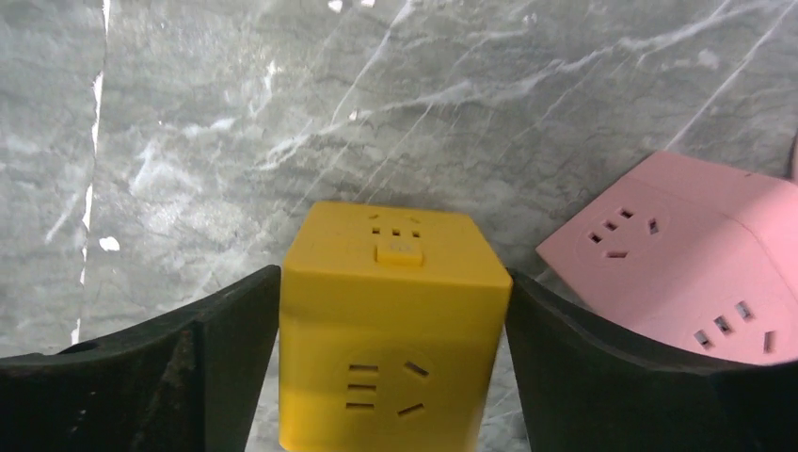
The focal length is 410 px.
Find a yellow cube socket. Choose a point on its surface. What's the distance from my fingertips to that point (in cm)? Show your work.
Where the fingertips would meet: at (390, 275), depth ≈ 14.9 cm
Yellow cube socket: at (397, 282), depth ≈ 10.1 cm
Forward = object depth - fingertip depth = 10.1 - 14.9 = -4.8 cm
Right of the fingertips ≈ 0.4 cm
Down from the fingertips ≈ -0.4 cm
Straight-line distance = √(forward² + right² + down²) = √((-4.8)² + 0.4² + (-0.4)²) = 4.8 cm
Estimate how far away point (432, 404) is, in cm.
11.2
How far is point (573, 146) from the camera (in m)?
0.152
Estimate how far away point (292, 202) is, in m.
0.153
